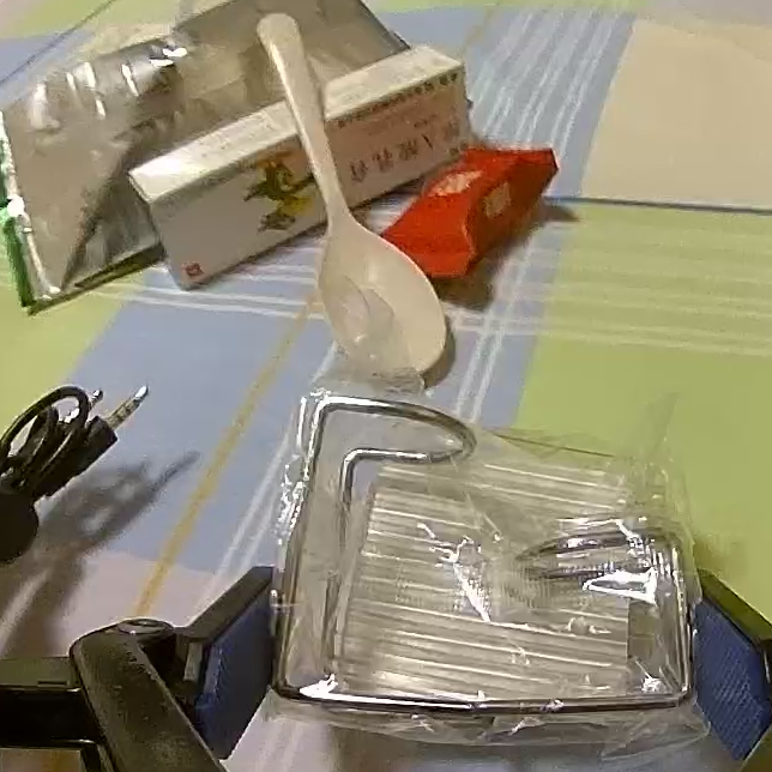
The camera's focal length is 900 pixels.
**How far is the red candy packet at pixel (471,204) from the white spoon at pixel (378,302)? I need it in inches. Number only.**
1.6

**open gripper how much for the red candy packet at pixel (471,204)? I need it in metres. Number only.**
0.030

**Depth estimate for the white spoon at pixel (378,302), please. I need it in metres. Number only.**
0.260

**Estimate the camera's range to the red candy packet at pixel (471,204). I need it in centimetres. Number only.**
26.8

